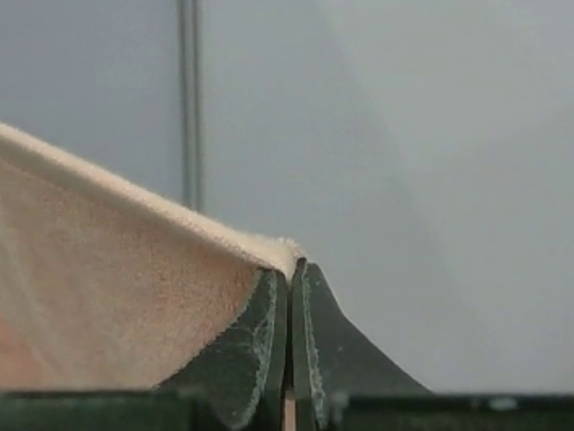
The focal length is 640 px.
What's the z-distance of the surface at (x=496, y=93) from the camera?
[1] 43.1 centimetres [2] 75.7 centimetres
=> 2
Estimate how far from the lens the surface at (x=193, y=180) is.
[1] 69.2 centimetres [2] 118.8 centimetres
=> 2
Depth comparison between the surface at (x=96, y=36) and the surface at (x=501, y=120): which is farther?
[1] the surface at (x=96, y=36) [2] the surface at (x=501, y=120)
=> 1
Tell which is farther away: the surface at (x=526, y=123) or the surface at (x=351, y=41).
[1] the surface at (x=351, y=41) [2] the surface at (x=526, y=123)
=> 1
